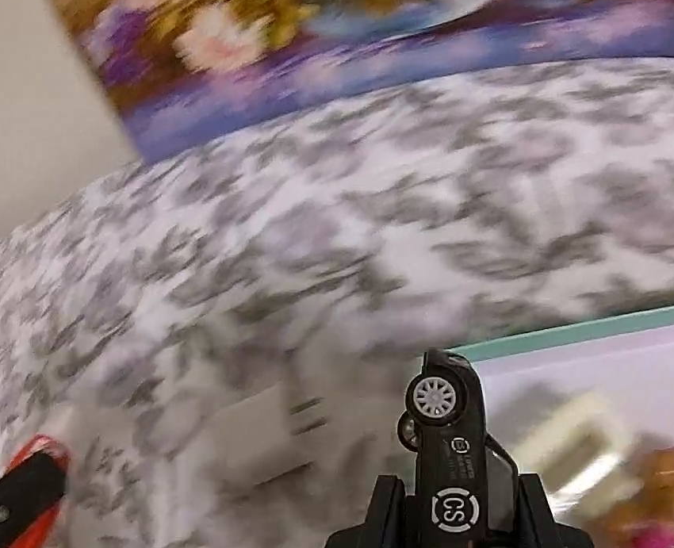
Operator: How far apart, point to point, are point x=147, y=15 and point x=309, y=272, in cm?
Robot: My estimate is 30.2 centimetres.
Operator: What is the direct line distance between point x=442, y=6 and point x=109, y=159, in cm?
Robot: Just about 42.8 centimetres.
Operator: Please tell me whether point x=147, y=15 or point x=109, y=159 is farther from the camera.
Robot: The farther one is point x=109, y=159.
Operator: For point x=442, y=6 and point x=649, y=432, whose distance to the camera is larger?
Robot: I'd go with point x=442, y=6.
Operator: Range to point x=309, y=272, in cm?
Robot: It's about 31.6 centimetres away.
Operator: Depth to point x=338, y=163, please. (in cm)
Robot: Somewhere near 36.7 centimetres.
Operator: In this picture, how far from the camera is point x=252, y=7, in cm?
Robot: Around 37.3 centimetres.
